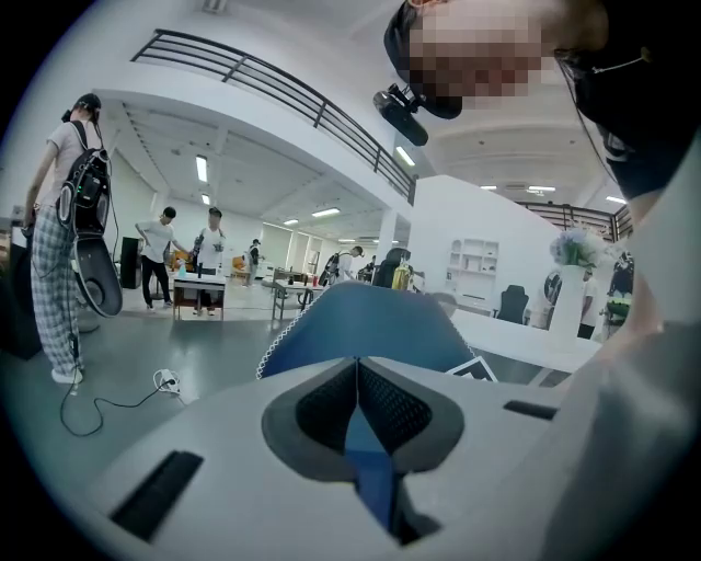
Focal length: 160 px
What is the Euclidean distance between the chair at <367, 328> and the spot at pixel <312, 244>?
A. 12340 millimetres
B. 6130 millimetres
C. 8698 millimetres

B.

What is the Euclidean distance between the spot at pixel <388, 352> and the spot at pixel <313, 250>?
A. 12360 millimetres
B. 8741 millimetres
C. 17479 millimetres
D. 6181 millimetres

D.

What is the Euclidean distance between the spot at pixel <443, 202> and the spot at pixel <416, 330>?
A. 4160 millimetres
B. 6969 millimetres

A.

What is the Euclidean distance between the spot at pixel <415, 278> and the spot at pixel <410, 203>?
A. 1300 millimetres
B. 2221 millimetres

B.

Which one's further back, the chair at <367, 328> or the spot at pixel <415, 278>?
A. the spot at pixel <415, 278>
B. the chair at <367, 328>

A.

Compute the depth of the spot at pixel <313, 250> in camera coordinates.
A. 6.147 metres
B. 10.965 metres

A.

